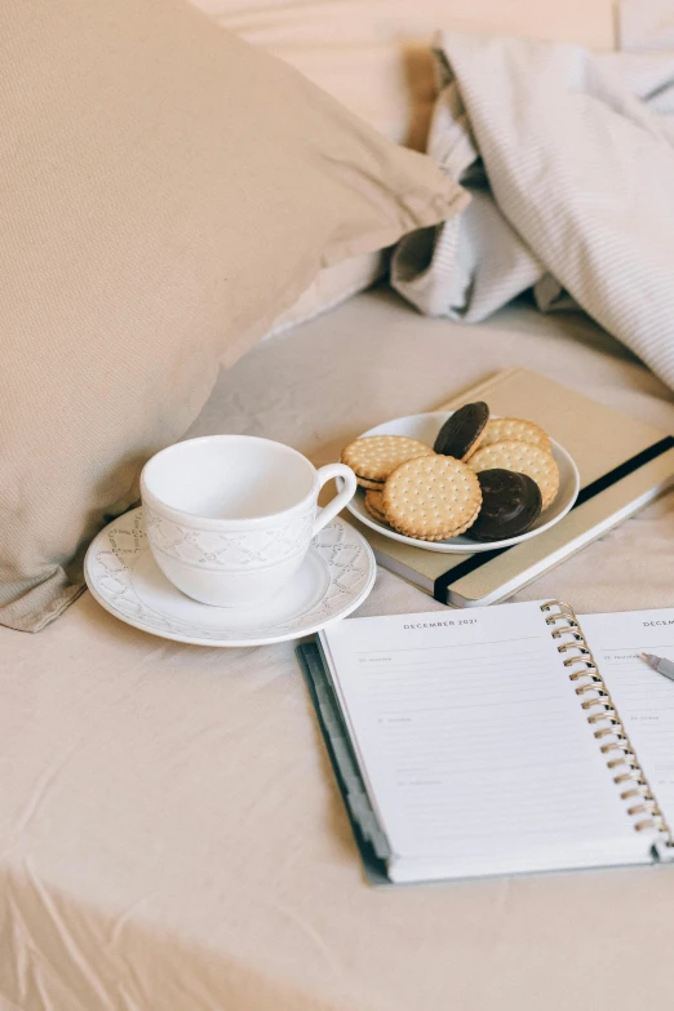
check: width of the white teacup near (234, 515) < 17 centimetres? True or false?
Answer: True
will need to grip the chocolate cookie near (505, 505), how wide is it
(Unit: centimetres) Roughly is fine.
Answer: 4 centimetres
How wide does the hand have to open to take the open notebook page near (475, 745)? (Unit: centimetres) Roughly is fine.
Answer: 12 centimetres
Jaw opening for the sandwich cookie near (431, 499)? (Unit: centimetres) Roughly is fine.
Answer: 6 centimetres
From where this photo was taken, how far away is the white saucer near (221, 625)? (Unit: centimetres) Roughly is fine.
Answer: 85 centimetres
